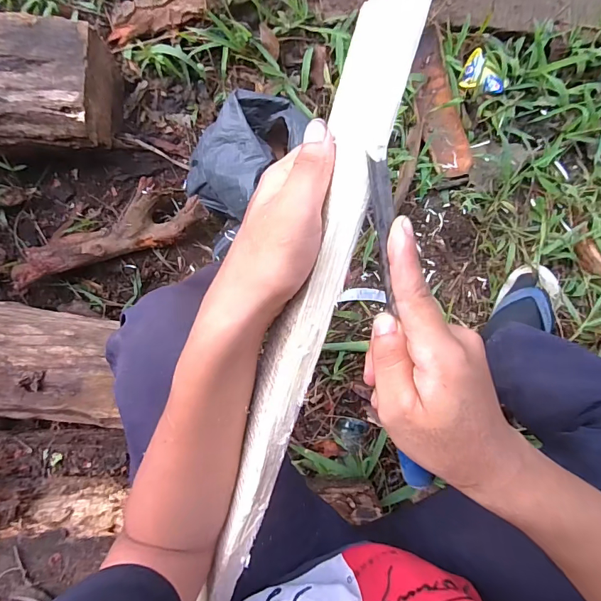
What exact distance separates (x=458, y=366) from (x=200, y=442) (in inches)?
6.49

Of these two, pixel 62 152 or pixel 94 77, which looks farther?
pixel 62 152

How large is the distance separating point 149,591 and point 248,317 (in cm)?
18.6

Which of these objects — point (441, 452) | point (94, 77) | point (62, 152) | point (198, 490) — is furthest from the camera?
point (62, 152)

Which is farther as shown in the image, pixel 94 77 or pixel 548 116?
pixel 548 116

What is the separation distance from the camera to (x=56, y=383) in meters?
0.617

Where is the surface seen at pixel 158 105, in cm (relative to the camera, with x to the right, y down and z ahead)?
(-29.8, -40.4, 84.4)

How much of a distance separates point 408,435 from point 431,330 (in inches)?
2.42

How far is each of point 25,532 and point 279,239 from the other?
2.071ft

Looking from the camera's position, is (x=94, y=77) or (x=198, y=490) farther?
(x=94, y=77)

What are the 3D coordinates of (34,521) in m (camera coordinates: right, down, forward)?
(-0.399, 0.331, 0.575)

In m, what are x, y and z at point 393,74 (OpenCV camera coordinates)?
(0.047, -0.113, 0.208)

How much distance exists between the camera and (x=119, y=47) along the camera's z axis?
81.4 centimetres

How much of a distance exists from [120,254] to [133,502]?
0.575m

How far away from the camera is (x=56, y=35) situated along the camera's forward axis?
0.672m

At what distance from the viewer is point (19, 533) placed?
1.805 feet

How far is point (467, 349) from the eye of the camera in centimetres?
21.8

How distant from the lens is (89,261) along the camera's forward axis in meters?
0.749

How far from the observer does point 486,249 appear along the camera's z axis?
763mm

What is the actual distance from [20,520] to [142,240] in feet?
1.608

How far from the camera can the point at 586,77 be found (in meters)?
0.857

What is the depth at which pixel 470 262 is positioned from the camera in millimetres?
790

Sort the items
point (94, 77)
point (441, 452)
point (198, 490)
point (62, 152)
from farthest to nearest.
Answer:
1. point (62, 152)
2. point (94, 77)
3. point (198, 490)
4. point (441, 452)
